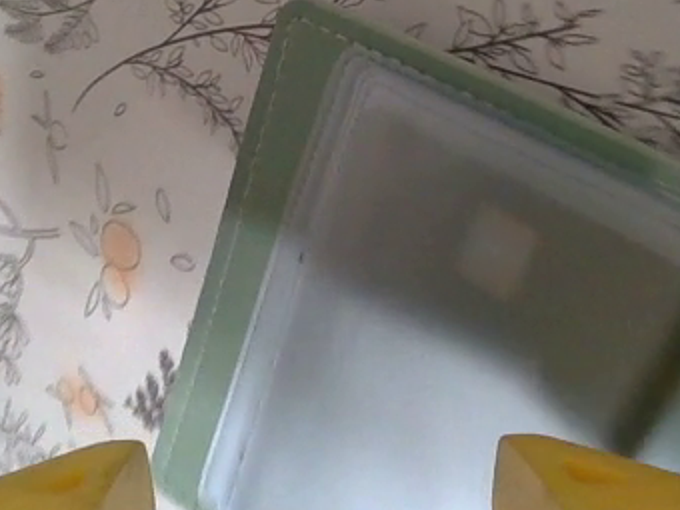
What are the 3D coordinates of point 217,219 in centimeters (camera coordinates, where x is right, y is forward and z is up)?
(-2.4, 14.9, 0.7)

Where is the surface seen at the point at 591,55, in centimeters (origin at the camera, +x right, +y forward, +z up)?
(3.3, 10.1, 2.6)

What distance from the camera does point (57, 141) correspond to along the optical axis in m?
0.17

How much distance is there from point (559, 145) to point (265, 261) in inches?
2.24

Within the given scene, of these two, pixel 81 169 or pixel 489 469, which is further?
pixel 81 169

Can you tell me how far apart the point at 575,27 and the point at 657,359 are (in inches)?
1.71

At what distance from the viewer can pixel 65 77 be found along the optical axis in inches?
6.60

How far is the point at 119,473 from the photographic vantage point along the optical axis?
0.08 meters

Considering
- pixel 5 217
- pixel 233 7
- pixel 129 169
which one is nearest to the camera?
pixel 233 7

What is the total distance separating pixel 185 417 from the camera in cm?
16.4

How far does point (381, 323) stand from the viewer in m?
0.12

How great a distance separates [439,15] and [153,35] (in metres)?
0.06

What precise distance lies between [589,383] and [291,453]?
2.43 inches

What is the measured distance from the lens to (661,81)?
97 millimetres

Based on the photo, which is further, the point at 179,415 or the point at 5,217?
the point at 5,217

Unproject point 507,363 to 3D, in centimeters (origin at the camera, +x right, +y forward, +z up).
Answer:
(2.3, 11.2, -1.5)

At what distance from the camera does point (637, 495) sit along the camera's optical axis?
0.08 metres

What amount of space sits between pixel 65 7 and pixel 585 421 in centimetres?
13.1

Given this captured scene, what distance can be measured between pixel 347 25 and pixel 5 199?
0.381 feet

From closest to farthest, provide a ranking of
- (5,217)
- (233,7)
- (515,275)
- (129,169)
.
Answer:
(515,275)
(233,7)
(129,169)
(5,217)

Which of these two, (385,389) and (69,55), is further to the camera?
(69,55)

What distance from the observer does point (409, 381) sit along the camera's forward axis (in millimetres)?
124

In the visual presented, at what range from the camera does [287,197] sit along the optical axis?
13.0 centimetres
